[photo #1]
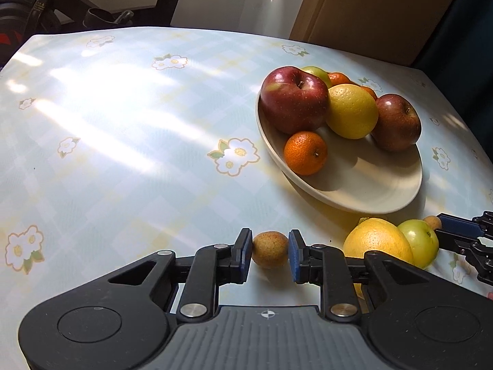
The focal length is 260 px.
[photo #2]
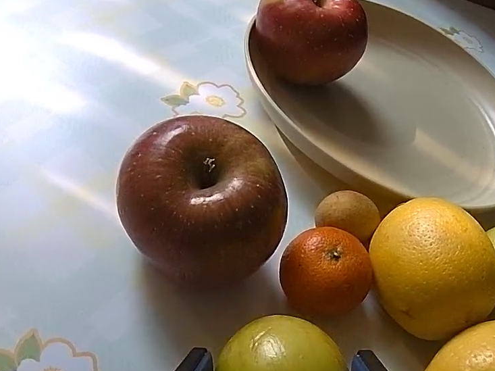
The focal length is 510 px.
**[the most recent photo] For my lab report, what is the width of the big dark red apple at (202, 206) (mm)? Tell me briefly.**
65 mm, roughly.

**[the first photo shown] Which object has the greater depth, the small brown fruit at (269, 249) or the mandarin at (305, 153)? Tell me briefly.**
The mandarin.

